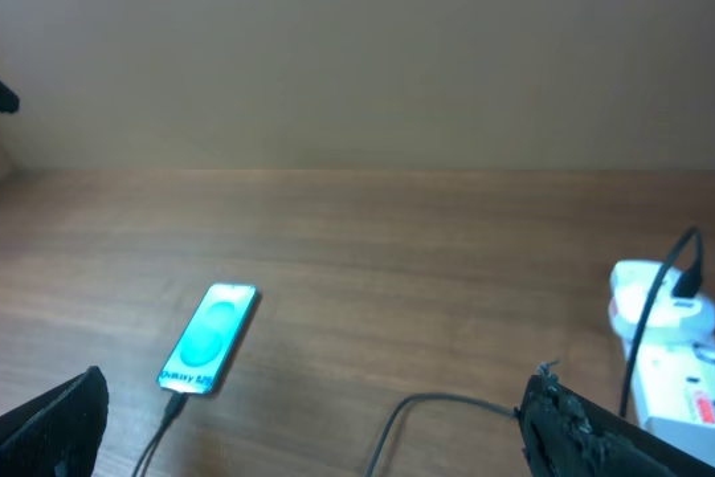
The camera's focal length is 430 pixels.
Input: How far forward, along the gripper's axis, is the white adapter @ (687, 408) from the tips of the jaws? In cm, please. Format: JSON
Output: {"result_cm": 17.3}
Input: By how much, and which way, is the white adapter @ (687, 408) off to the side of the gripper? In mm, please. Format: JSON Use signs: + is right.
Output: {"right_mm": 285}
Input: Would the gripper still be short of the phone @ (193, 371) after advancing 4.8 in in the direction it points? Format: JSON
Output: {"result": true}
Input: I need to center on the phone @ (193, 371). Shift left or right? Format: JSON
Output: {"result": "left"}
